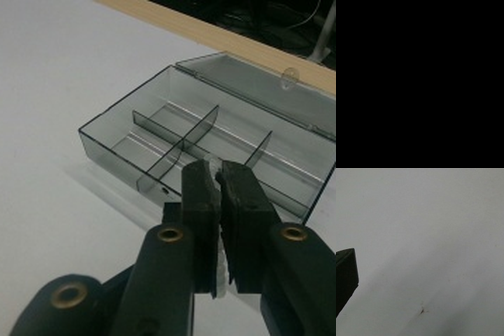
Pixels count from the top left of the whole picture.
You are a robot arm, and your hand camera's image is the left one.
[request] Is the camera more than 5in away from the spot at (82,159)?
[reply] yep
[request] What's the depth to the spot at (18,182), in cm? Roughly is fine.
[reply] Maybe 27cm.
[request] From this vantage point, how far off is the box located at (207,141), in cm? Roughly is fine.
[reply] That's 30cm.
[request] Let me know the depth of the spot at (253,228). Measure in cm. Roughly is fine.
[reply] It's 7cm away.
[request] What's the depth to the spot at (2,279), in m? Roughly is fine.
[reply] The spot at (2,279) sits about 0.22m away.
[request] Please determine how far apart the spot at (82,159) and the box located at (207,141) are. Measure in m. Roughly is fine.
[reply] It comes to 0.12m.
